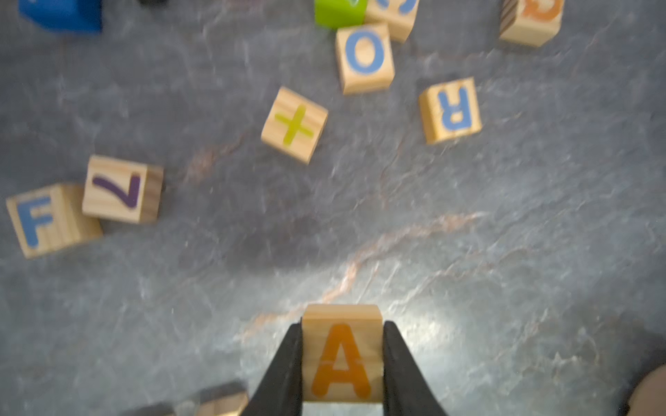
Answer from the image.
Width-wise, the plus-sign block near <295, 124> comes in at 31 millimeters.
